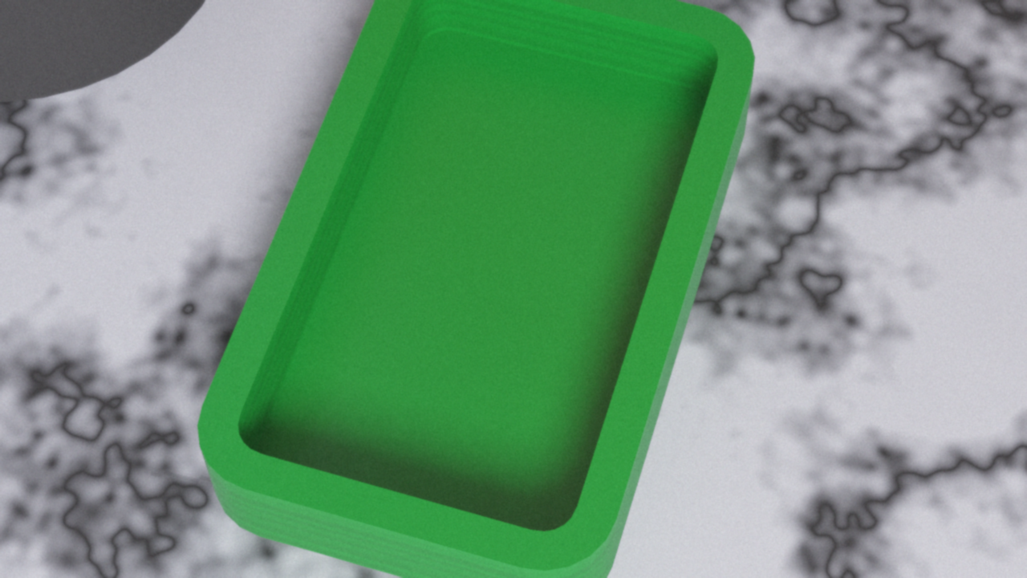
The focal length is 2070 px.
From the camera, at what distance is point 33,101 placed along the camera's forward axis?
16.27 inches

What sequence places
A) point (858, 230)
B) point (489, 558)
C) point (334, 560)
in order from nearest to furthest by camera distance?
point (489, 558) < point (334, 560) < point (858, 230)

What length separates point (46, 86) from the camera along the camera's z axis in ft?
1.348

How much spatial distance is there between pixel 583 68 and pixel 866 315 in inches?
2.96

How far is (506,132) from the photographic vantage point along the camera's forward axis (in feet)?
1.327

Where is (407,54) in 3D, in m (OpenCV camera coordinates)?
(-0.021, -0.046, 0.407)

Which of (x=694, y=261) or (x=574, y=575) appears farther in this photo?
(x=694, y=261)

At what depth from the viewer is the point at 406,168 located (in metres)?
0.401

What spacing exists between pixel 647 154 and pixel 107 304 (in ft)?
0.351

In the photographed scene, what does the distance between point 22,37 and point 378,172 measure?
72mm

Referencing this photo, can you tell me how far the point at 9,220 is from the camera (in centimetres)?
40.0

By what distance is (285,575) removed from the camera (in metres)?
0.363

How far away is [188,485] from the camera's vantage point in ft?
1.219

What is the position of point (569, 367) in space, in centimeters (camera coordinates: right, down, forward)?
(1.0, 1.4, 37.9)

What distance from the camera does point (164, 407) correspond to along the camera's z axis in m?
0.379

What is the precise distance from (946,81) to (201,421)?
164 millimetres

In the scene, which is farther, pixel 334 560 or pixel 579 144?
pixel 579 144

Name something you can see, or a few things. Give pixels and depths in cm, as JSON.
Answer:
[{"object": "tray", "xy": [481, 286], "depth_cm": 38.7}]
